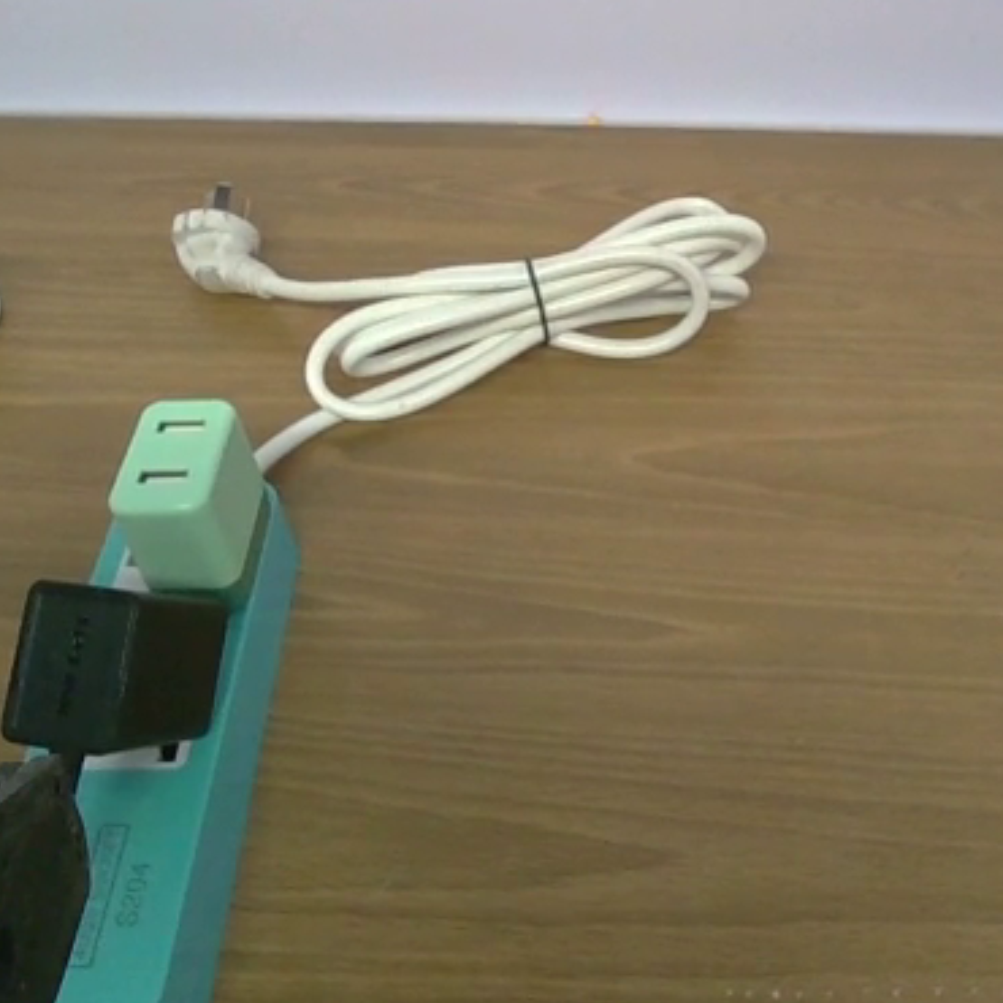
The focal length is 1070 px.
To fit around the plug, the fingers should spread 1.3 in.
The plug lies at roughly 8.7 in from the camera.
As far as I can tell, the teal strip is 9.9 in from the camera.
A string stretched from the teal strip seen at x=204, y=893 to the plug seen at x=112, y=662 would measure 2.7 in.
